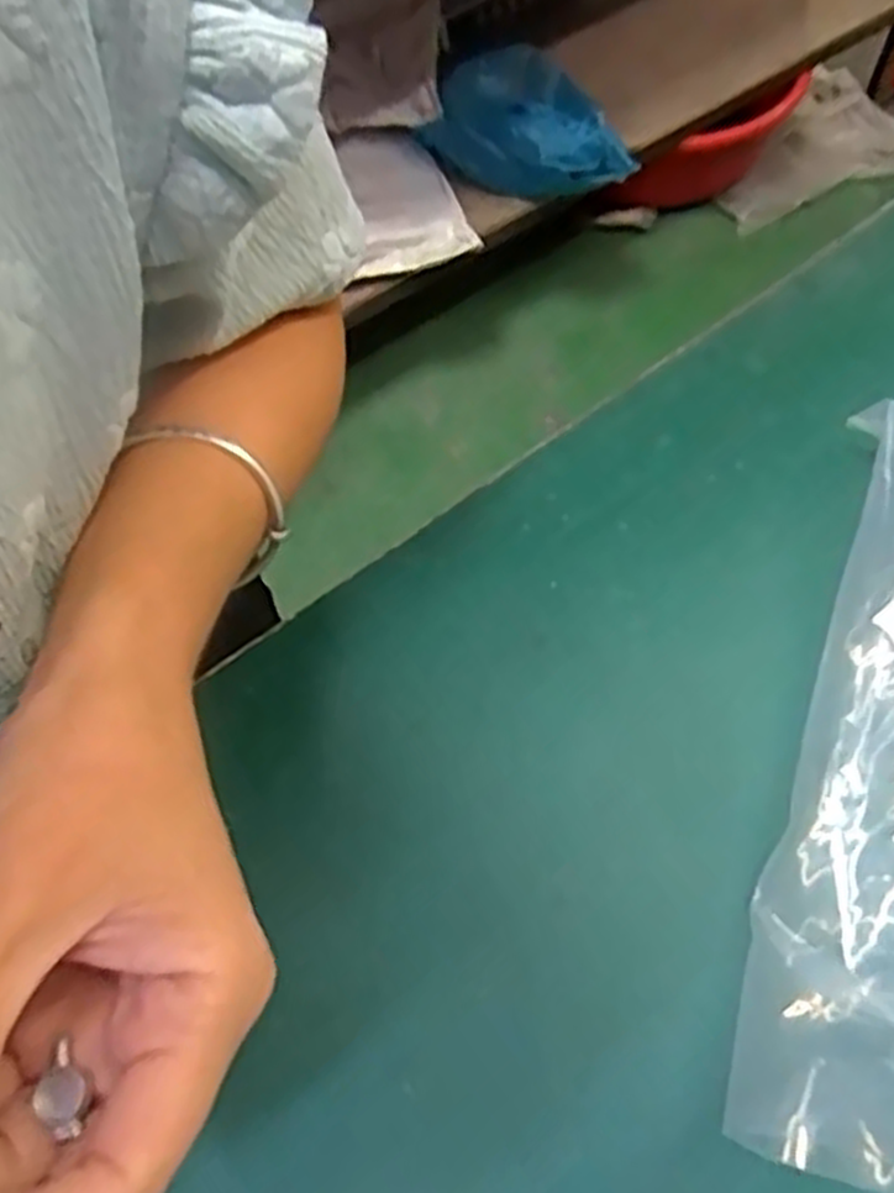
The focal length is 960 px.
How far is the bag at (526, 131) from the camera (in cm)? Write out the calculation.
Endpoints: (416, 136), (620, 136)
Actual size ≈ 25.1 cm
Apparent size = 620 − 416 = 204 px
Distance = focal length × actual size / apparent size = 960 × 25.1 / 204 = 118.1 cm
